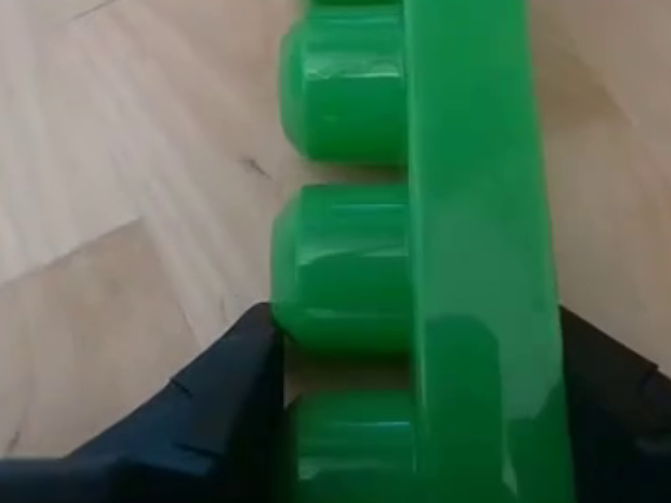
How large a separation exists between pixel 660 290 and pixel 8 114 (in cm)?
11.9

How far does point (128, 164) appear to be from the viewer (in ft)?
0.36

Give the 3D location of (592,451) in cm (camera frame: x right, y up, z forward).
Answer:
(3.0, -2.3, 7.4)

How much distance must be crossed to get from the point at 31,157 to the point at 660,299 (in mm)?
113

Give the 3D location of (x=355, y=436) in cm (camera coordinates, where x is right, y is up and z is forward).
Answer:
(0.3, -2.4, 8.1)

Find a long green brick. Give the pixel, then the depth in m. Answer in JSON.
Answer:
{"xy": [442, 228], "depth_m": 0.081}

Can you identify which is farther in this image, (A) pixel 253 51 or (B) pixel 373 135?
(A) pixel 253 51

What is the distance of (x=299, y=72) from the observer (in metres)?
0.09

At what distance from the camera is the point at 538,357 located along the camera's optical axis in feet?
0.25

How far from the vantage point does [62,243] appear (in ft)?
0.35

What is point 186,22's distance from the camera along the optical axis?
11.6 cm

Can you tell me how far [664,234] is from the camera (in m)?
0.11

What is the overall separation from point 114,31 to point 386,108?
0.193 ft

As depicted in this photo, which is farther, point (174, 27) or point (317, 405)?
point (174, 27)

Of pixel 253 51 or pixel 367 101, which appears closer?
pixel 367 101

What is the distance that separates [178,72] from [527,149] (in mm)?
66

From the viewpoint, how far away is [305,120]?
0.309 feet

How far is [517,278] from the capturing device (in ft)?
0.26
